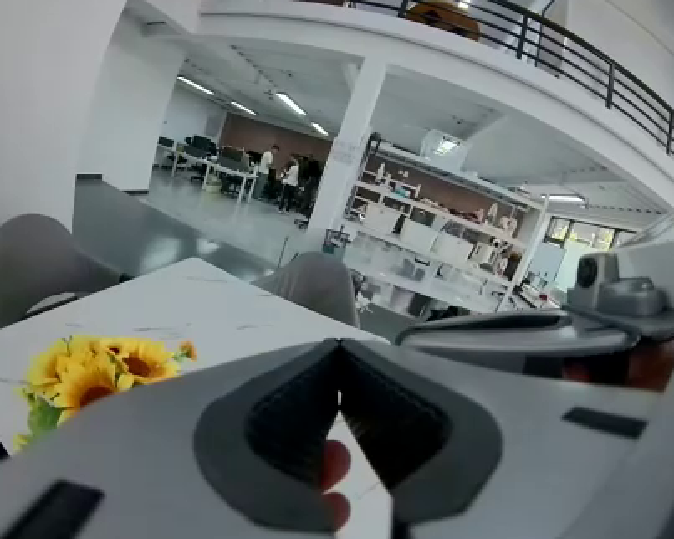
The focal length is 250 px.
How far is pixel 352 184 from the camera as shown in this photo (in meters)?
2.38

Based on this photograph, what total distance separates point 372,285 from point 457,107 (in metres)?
2.54

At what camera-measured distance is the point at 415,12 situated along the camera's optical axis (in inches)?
70.29

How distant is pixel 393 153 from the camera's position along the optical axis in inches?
86.23

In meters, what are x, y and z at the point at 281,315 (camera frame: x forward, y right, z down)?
(0.702, -0.151, 0.129)

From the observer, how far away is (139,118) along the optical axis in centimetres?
299.7

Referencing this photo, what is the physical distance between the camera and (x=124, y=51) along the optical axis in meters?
2.11

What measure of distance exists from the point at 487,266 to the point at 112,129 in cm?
543.7

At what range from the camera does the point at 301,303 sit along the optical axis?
117.7 centimetres

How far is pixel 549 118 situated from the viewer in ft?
5.56

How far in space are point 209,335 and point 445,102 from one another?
3533 mm

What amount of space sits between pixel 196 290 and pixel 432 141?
7.787 feet

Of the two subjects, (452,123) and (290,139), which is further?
(290,139)

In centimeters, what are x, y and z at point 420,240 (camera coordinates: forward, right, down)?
(241.5, 82.4, -27.1)

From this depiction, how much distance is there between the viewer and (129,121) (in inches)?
112.63

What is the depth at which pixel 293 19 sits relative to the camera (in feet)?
5.84

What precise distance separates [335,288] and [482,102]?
2323 mm

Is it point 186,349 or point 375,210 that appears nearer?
point 186,349

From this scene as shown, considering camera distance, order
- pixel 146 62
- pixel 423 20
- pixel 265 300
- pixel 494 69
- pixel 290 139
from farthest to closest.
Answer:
1. pixel 290 139
2. pixel 146 62
3. pixel 423 20
4. pixel 494 69
5. pixel 265 300

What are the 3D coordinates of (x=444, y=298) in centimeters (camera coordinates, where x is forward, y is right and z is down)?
(254.5, 109.7, 32.7)

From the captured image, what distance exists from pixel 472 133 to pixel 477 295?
227.6 centimetres

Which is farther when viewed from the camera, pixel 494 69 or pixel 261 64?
pixel 261 64

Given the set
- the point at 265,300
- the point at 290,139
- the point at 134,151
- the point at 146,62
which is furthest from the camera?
the point at 290,139
